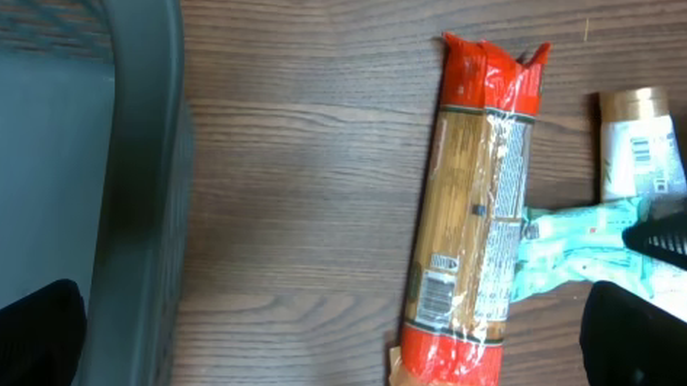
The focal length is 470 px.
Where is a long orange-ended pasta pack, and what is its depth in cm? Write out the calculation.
Location: (445, 357)
Endpoints: (421, 213), (520, 229)
Apparent size = √((520 − 421)² + (229 − 213)²) = 100 px
Actual size ≈ 7.8 cm
Distance = focal length × actual size / apparent size = 470 × 7.8 / 100 = 36.7 cm
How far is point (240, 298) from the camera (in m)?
0.396
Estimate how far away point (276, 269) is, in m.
0.398
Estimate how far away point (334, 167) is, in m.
0.400
